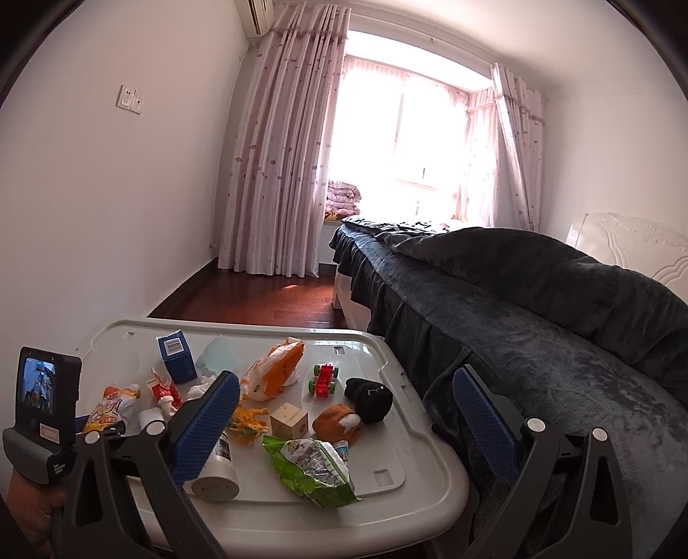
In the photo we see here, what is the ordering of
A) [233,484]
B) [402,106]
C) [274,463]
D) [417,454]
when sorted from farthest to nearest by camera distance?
[402,106] → [417,454] → [274,463] → [233,484]

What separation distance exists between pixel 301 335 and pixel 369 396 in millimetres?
252

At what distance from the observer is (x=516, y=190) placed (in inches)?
85.67

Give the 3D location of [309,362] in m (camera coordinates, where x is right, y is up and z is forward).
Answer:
(-0.067, -0.114, 0.466)

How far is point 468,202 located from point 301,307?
2261mm

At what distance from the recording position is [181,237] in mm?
1279

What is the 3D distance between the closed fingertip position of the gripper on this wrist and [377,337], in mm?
446

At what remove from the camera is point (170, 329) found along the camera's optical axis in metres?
0.472

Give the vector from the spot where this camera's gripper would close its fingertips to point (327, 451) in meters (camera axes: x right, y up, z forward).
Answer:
(-0.021, -0.117, 0.106)

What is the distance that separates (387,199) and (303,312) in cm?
144.9

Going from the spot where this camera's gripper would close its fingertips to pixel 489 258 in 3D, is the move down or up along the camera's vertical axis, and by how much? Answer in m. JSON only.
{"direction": "up", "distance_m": 0.117}

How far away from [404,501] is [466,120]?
3493 mm

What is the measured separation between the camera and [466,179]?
260.8 centimetres

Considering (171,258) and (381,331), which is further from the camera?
(171,258)

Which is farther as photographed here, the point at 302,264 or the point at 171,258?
the point at 302,264

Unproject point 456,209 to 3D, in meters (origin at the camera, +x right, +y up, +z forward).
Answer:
(1.281, 1.044, 2.774)

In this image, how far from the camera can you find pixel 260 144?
64.88 inches

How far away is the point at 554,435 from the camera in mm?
53

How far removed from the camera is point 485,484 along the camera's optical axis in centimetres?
23.7

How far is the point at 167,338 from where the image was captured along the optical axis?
0.359 meters

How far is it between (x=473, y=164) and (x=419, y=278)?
272.6cm

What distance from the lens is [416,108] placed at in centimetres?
224.7

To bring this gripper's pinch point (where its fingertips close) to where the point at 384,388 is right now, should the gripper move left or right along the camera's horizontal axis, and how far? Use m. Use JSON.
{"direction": "right", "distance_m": 0.049}

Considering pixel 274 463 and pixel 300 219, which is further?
pixel 300 219

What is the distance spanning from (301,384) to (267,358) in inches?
3.56

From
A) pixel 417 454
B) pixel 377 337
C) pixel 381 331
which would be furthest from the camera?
pixel 381 331

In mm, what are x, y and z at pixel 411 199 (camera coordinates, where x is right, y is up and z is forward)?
(645, 992, 2469)
